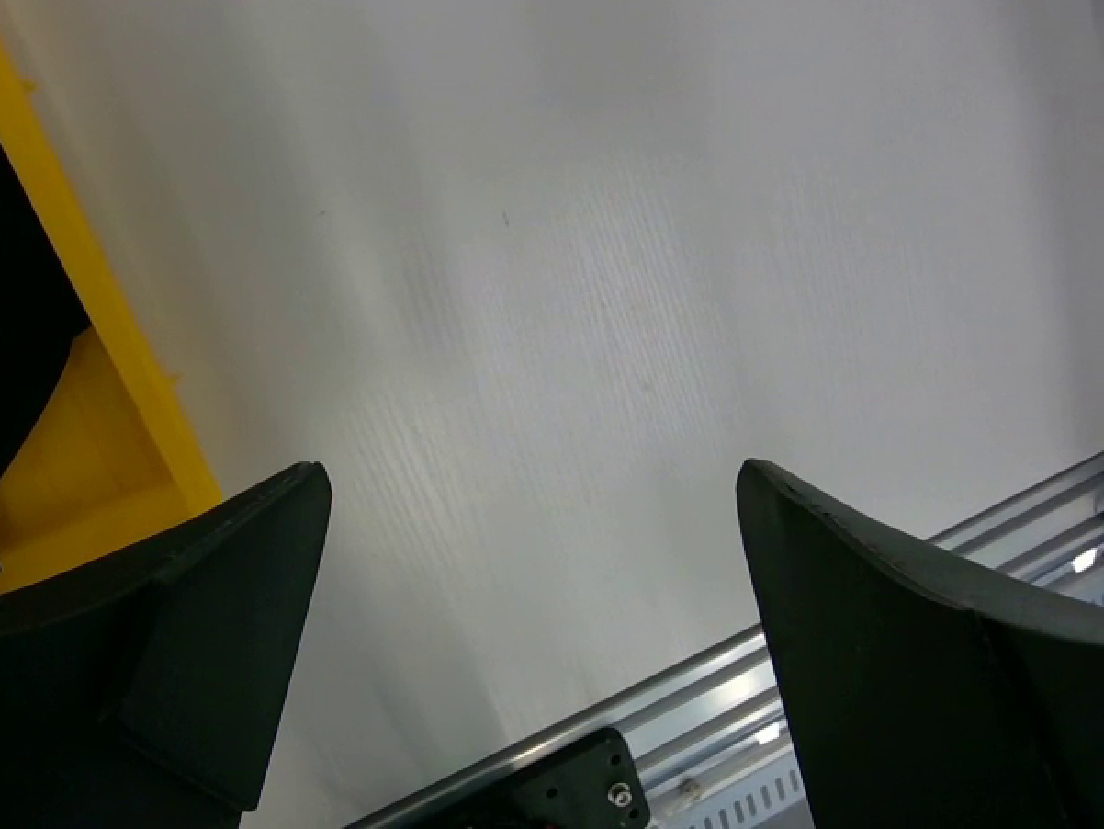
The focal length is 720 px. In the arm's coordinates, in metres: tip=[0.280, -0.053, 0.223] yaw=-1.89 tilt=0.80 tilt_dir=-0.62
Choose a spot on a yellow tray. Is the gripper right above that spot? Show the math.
Yellow tray: at (109, 469)
Going straight down, the gripper lands at: (413, 380)
Offset right in the image ≈ -0.134 m
Offset up in the image ≈ -0.033 m
Image right, in the arm's axes = (cos(yaw), sin(yaw)) = (cos(-1.89), sin(-1.89)) = (-0.314, -0.949)
Image up, in the arm's axes = (-sin(yaw), cos(yaw)) = (0.949, -0.314)
Move = offset right · image right + offset up · image up = -0.134 · (-0.314, -0.949) + (-0.033) · (0.949, -0.314) = (0.011, 0.138) m
Goal = tip + move = (0.280, -0.053) + (0.011, 0.138) = (0.291, 0.085) m
Distance to move = √(0.011² + 0.138²) = 0.138 m
Lined up (within 0.02 m)? 0.138 ≥ 0.02, so no
